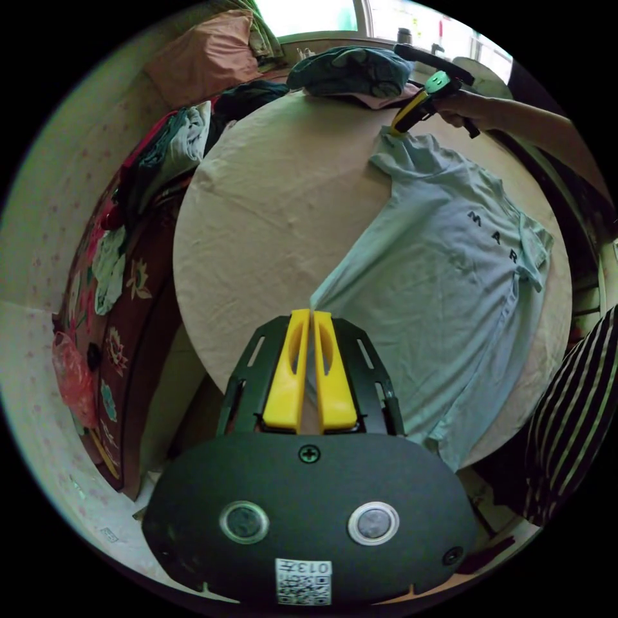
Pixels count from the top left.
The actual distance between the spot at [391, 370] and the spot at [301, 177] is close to 35.8 cm.
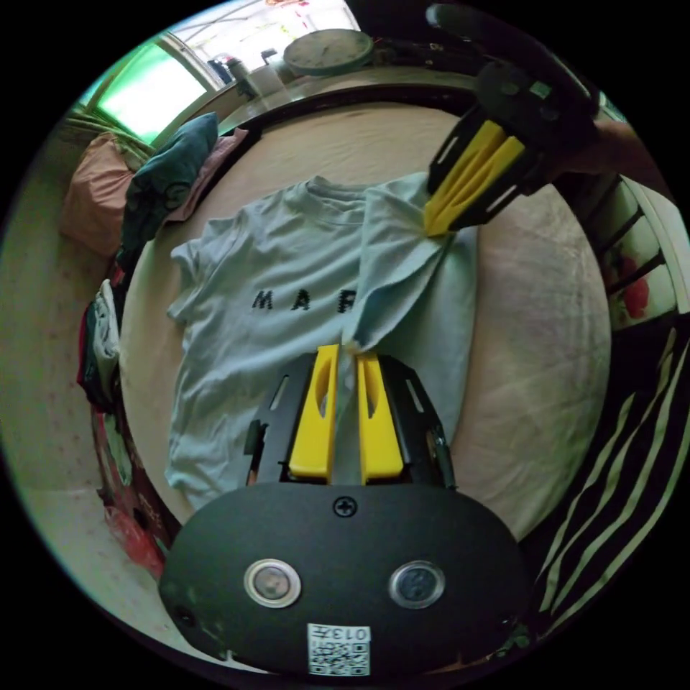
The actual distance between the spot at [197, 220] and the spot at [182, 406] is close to 41.4 cm.
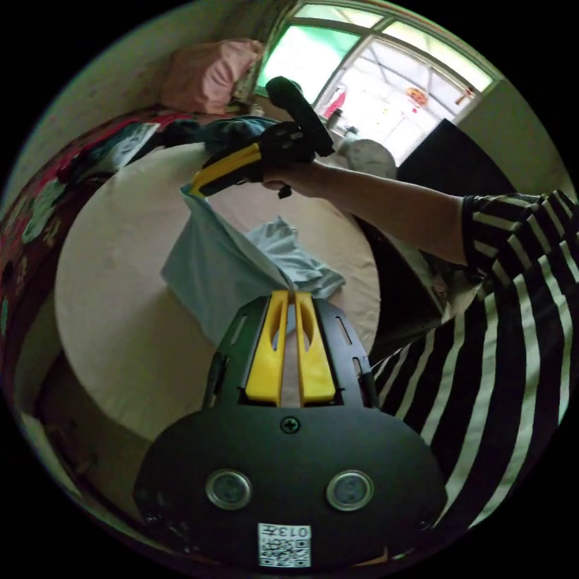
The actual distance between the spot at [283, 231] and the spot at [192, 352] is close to 40.3 cm.
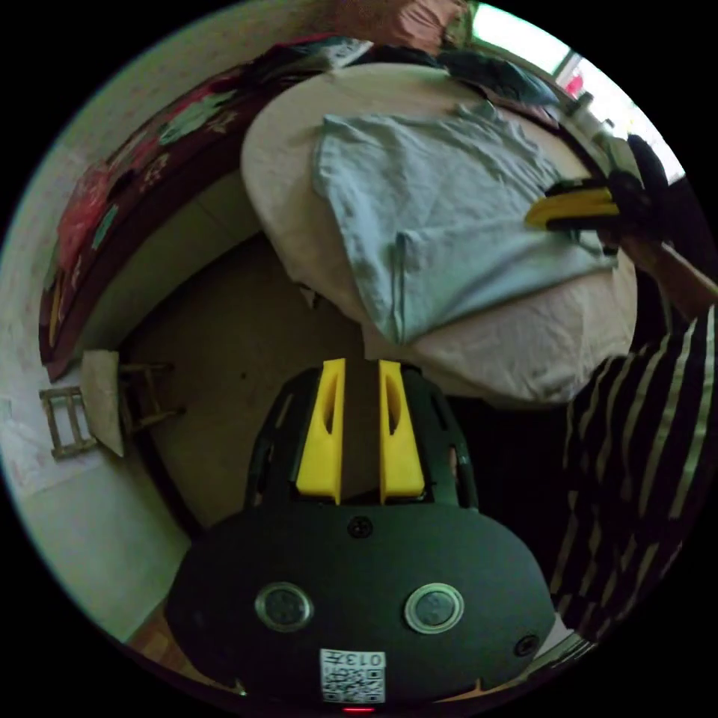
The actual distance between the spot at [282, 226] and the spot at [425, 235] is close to 18.3 cm.
